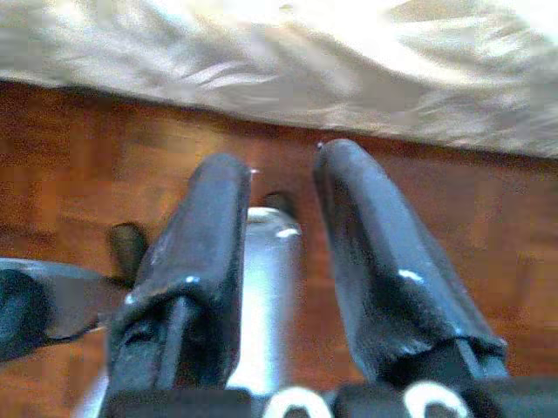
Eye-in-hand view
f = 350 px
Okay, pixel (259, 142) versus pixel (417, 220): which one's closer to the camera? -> pixel (417, 220)
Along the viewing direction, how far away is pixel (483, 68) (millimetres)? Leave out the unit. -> 320
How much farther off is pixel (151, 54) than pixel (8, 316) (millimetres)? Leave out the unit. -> 55
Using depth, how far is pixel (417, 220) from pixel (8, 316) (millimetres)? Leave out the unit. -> 371
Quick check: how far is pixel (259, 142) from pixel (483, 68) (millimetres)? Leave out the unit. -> 408
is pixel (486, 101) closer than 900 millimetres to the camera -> Yes
